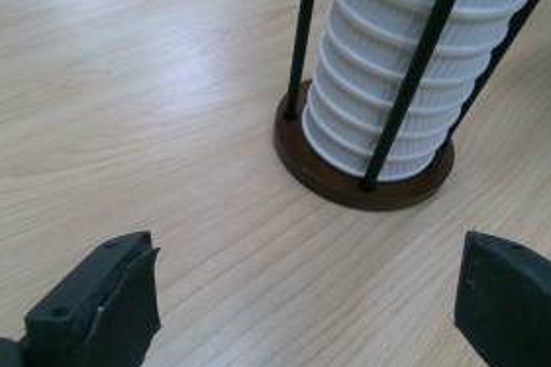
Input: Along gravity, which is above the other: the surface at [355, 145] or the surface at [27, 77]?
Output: The surface at [355, 145]
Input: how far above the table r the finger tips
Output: Approx. 7.8 cm
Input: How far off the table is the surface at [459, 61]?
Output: Approx. 8.3 cm
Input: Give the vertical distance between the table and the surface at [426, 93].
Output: Approx. 6.7 cm
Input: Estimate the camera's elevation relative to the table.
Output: Approx. 17.4 cm
